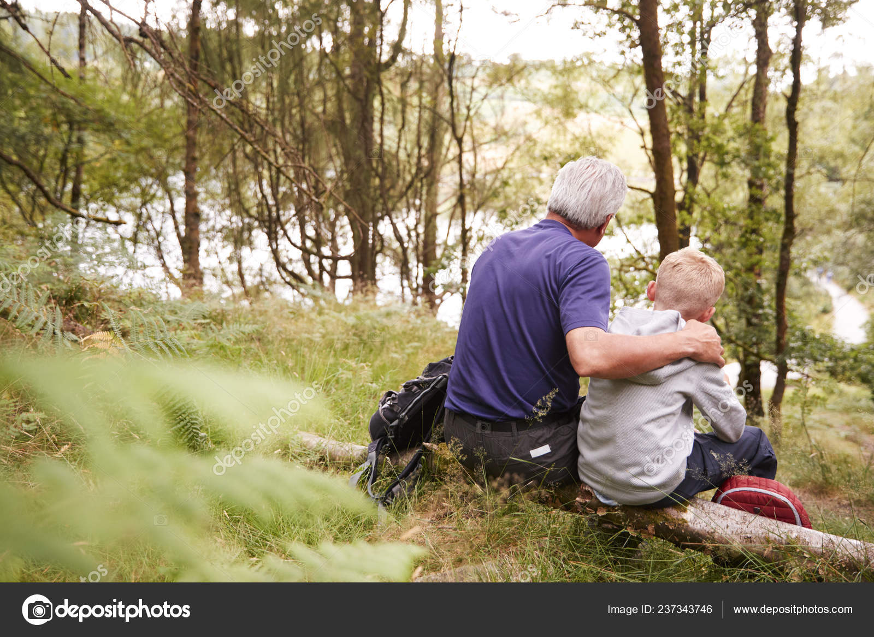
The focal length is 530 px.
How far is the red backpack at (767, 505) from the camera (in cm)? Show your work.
Edge pixels: (712, 497), (811, 524)
Physical span ≈ 40.2 cm
Span in the image = √((811 − 712)² + (524 − 497)²) = 103 px
Distance from the camera = focal length × physical span ÷ span in the image = 530 × 40.2 ÷ 103 = 206.9 cm
